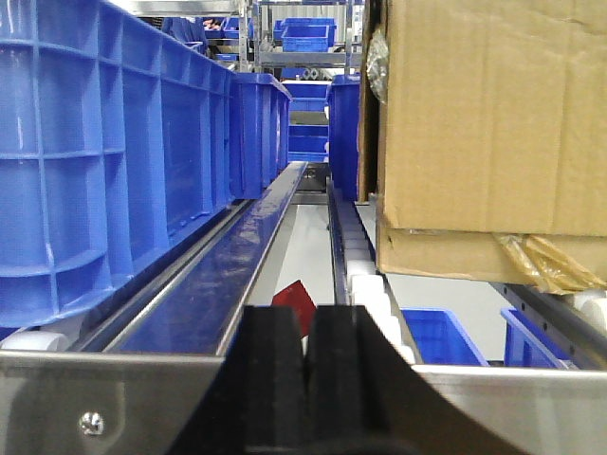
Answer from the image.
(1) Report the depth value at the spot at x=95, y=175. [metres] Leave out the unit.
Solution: 0.248
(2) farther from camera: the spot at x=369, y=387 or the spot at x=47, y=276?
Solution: spot at x=47, y=276
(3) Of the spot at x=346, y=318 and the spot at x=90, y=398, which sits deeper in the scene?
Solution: spot at x=90, y=398
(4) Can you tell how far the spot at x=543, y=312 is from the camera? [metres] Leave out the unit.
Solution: 0.323
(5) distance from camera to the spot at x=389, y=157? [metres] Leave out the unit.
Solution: 0.307
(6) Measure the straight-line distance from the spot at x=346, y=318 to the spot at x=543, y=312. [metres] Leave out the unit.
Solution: 0.269
